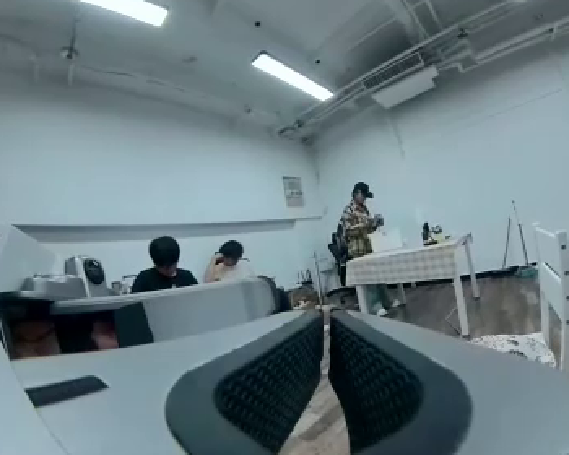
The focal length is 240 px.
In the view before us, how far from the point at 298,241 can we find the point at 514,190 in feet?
10.983

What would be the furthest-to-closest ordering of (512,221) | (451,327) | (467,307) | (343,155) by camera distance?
(343,155)
(512,221)
(467,307)
(451,327)

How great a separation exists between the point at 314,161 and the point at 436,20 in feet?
10.630

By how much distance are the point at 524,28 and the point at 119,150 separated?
17.865 feet

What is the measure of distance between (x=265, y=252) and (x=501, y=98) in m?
4.092

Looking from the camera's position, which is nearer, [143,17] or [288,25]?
[143,17]

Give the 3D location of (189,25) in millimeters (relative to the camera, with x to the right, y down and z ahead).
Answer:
(-1109, -2082, 2042)

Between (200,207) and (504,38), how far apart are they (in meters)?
4.775

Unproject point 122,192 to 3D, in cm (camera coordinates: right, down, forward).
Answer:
(-179.4, -33.0, 251.3)

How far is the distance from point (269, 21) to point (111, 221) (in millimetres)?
2768

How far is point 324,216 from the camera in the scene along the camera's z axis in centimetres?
466.2

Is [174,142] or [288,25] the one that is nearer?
[288,25]

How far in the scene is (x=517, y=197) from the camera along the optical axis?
2275mm

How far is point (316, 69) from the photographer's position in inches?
119.10

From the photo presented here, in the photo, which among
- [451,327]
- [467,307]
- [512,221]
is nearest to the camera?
[451,327]

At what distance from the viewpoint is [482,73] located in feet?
7.635

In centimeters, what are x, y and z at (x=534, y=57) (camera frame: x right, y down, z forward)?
(329.9, -218.3, 173.3)

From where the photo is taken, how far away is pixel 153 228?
2754 mm

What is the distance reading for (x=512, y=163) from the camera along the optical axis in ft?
7.421

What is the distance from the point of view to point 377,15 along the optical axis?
7.033 ft

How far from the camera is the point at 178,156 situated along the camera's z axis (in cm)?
297.3

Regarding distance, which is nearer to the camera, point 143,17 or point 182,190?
point 143,17

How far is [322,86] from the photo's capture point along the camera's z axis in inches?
103.77
